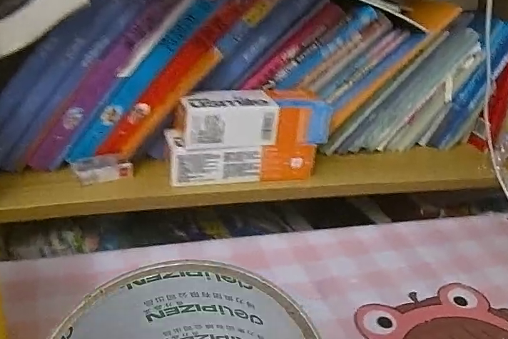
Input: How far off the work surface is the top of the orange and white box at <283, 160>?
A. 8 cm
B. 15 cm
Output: A.
